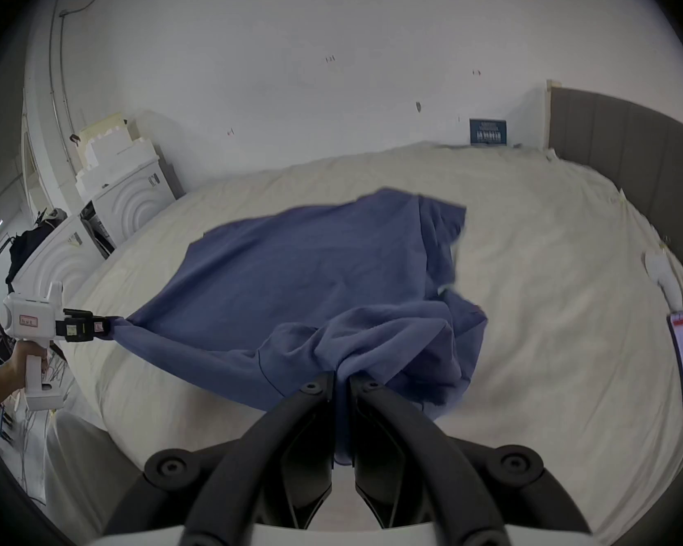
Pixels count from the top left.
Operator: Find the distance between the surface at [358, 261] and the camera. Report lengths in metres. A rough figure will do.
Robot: Looks like 0.32 metres.
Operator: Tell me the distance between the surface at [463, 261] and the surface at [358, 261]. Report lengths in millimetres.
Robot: Close to 151 millimetres.
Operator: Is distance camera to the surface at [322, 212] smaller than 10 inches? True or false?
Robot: false
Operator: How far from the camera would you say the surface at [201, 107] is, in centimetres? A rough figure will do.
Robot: Roughly 97 centimetres.
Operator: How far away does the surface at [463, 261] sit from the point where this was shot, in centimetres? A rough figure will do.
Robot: Estimated at 30 centimetres.
